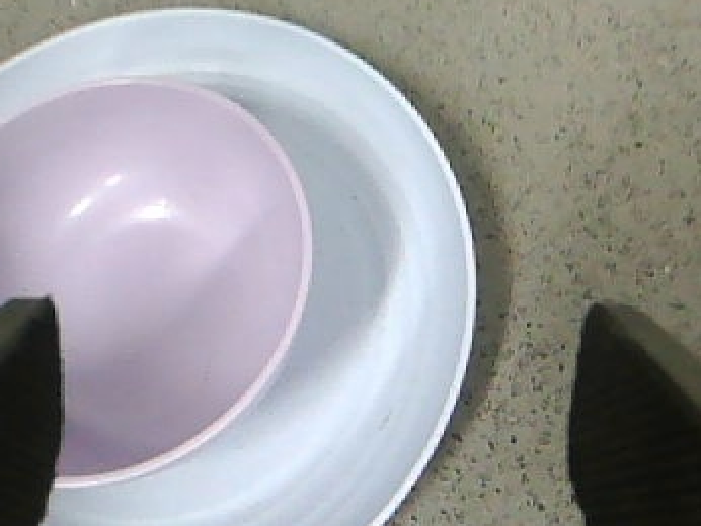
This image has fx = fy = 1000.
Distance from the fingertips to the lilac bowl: 26 cm.
